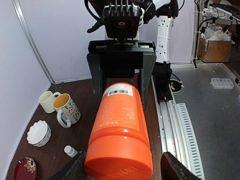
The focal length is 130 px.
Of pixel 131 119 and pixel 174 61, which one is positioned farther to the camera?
pixel 174 61

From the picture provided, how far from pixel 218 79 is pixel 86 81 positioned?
2.526 ft

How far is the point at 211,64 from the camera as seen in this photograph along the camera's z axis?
67.9 centimetres

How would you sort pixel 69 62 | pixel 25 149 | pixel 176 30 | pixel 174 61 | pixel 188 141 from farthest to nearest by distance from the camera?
pixel 69 62
pixel 174 61
pixel 176 30
pixel 25 149
pixel 188 141

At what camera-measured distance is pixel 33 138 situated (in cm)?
47.7

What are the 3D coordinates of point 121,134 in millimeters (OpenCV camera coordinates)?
(-2, 28, 84)

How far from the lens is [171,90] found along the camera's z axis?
577 mm

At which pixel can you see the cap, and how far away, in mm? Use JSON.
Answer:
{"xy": [118, 157], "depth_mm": 68}

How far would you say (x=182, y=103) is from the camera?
1.668 ft

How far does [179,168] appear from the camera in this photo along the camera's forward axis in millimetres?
66

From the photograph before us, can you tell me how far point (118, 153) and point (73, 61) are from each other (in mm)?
816

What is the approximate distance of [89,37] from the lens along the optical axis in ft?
2.179

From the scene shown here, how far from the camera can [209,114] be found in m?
0.437

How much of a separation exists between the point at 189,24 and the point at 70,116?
2.496ft

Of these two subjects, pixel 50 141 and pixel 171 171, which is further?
pixel 50 141

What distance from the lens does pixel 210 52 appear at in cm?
64.3

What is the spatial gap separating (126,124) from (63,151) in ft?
1.547

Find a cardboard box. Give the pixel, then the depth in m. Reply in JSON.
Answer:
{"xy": [213, 50], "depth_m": 0.629}

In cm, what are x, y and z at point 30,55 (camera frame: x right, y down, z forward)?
(-62.8, -25.6, 66.3)
